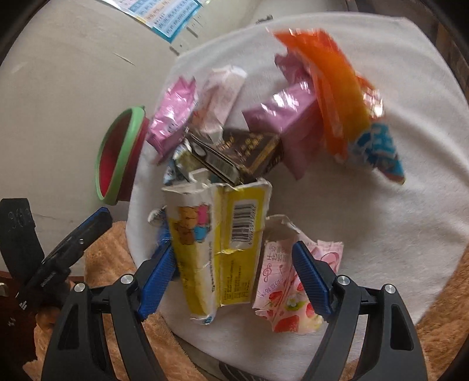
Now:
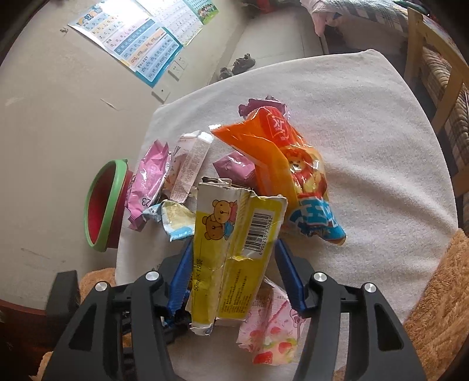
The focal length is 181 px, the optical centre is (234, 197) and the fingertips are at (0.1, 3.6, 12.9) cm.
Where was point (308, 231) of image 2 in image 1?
[375, 159]
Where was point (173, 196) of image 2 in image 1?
[204, 127]
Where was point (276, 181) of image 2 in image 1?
[343, 99]
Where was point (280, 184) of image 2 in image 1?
[348, 102]
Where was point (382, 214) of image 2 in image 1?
[430, 163]
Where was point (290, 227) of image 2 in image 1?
[352, 155]
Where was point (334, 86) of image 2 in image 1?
[373, 40]
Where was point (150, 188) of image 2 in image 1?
[178, 115]
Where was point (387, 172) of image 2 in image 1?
[431, 124]
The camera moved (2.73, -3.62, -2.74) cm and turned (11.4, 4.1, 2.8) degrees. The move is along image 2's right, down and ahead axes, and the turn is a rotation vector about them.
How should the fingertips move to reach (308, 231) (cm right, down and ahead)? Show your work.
Match in image 1: (375, 159)
Lens distortion: too large to triangulate
Depth by eye ≈ 13.2 cm
Right of the camera ≈ 5.8 cm
Down from the camera ≈ 2.6 cm
Offset = (right, down, depth) - fingertips = (5.8, 2.6, 13.2) - (0.1, 3.6, 12.9) = (5.7, -1.0, 0.3) cm
Between the fingers? no
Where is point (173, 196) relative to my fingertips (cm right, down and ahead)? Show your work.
Match in image 1: (204, 127)
Lens distortion: too large to triangulate
Depth by eye ≈ 22.2 cm
Right of the camera ≈ -7.8 cm
Down from the camera ≈ -0.2 cm
Offset = (right, down, depth) - fingertips = (-7.8, -0.2, 22.2) - (0.1, 3.6, 12.9) = (-7.9, -3.8, 9.3) cm
Between the fingers? no
